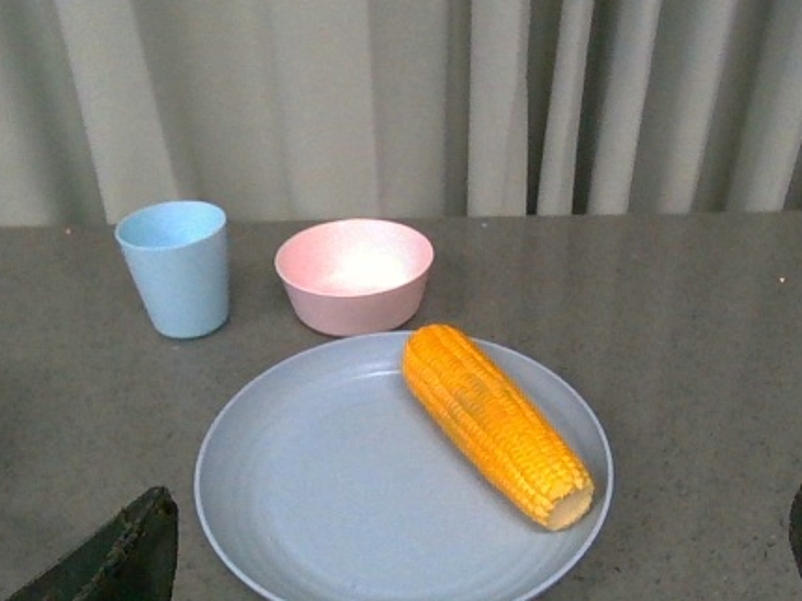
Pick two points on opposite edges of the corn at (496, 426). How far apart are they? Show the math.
Physical size ≈ 4.7 cm
Endpoints: (465, 455), (527, 398)
Size in pixels = sqrt((527 - 465)^2 + (455 - 398)^2) = 84 px
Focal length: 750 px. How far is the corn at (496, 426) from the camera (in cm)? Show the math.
Depth = focal length * physical size / size in pixels = 750 * 4.7 / 84 = 42.0 cm
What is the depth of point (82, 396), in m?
0.507
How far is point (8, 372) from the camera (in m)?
0.531
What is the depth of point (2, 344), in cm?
56.2
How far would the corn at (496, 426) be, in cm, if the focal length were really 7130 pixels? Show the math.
Depth = focal length * physical size / size in pixels = 7130 * 4.7 / 84 = 398.9 cm
